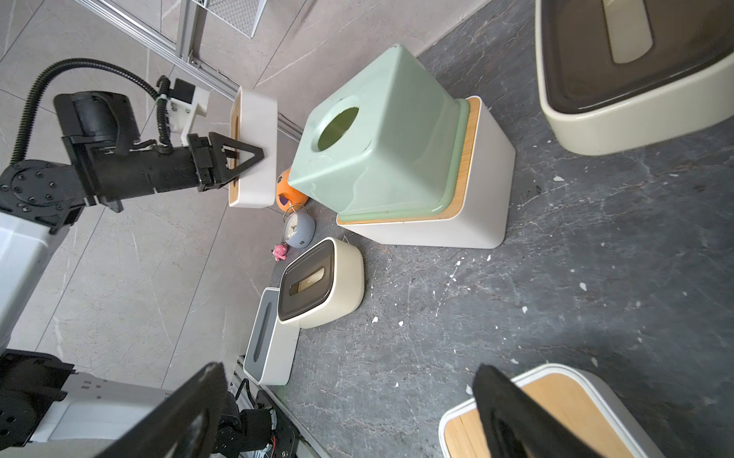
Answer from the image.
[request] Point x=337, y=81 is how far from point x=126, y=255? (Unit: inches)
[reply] Roughly 27.0 inches
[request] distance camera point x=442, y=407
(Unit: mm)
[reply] Roughly 283 millimeters
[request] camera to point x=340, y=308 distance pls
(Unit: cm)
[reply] Roughly 41.5 centimeters
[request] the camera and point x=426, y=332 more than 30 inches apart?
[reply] No
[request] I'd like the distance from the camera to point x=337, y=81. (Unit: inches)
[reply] Roughly 27.8 inches
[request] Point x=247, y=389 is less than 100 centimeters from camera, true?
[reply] Yes
